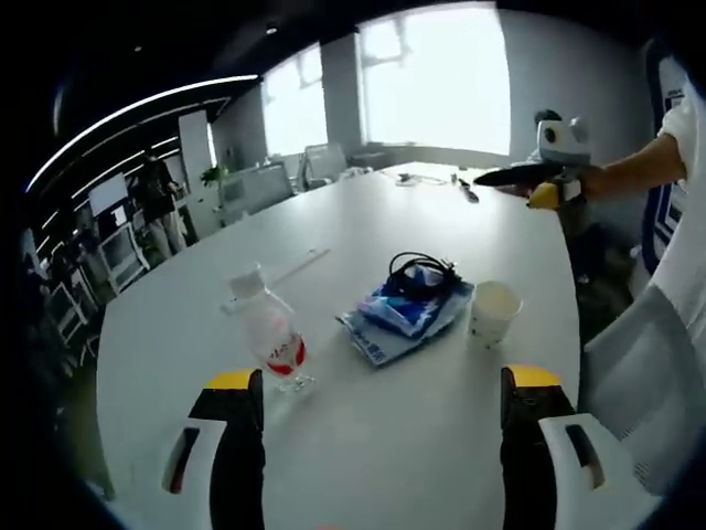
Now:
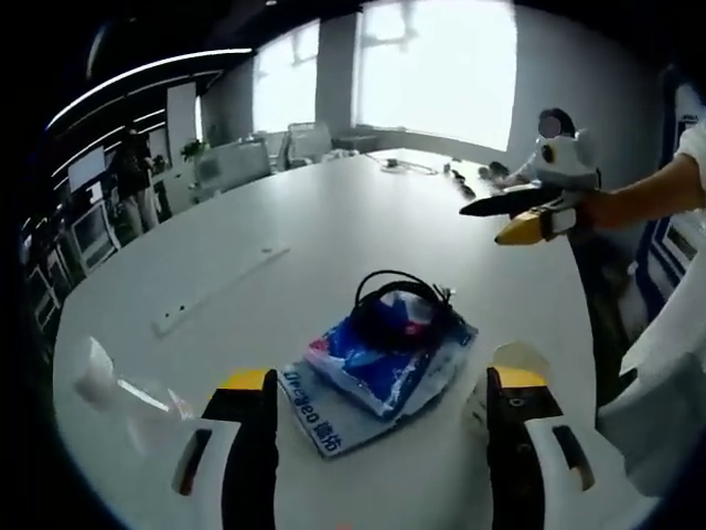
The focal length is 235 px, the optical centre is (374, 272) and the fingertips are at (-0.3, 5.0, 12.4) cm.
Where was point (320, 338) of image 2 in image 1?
[367, 295]
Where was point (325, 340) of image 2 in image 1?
[371, 296]
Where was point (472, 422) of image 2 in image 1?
[472, 340]
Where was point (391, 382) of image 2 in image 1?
[416, 317]
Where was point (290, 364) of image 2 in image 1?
[346, 313]
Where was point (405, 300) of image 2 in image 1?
[422, 270]
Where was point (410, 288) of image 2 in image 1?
[426, 263]
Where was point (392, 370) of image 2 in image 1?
[416, 311]
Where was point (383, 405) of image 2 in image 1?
[411, 329]
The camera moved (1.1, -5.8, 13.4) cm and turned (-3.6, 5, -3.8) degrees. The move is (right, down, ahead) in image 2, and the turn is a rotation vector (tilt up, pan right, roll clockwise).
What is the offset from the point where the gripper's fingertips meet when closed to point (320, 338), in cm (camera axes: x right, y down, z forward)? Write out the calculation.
Same point in image 1: (367, 295)
Lens distortion: small
With the camera's turn undone = (367, 295) rotated by (3.6, -5, 3.8) degrees = (345, 279)
Shift in y = 279 - 338 = -59 px
Pixels from centre = 279 - 272 = 7 px
Depth = (focal length * move down - pixels from centre * move ahead) / shift = (235 * (-5.8) - 7 * 13.4) / (-59) = (-1363 - 93.8) / (-59) = -1456.8 / (-59) = 24.7 cm
Right of the camera ~ -6.0 cm
Down from the camera ~ 7.3 cm
From the fingertips = (right, down, depth) - fingertips = (-6.0, 7.3, 24.7) - (-0.3, 5.0, 12.4) = (-5.7, 2.3, 12.3) cm
Would closing now pinch that exact spot? no
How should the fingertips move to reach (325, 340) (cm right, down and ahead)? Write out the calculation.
Same point in image 1: (371, 296)
Lens distortion: small
With the camera's turn undone = (371, 296) rotated by (3.6, -5, 3.8) degrees = (349, 280)
Shift in y = 280 - 340 = -60 px
Pixels from centre = 280 - 272 = 8 px
Depth = (focal length * move down - pixels from centre * move ahead) / shift = (235 * (-5.8) - 8 * 13.4) / (-60) = (-1363 - 107.2) / (-60) = -1470.2 / (-60) = 24.5 cm
Right of the camera ~ -5.4 cm
Down from the camera ~ 7.5 cm
From the fingertips = (right, down, depth) - fingertips = (-5.4, 7.5, 24.5) - (-0.3, 5.0, 12.4) = (-5.1, 2.5, 12.1) cm
Would closing now pinch that exact spot? no
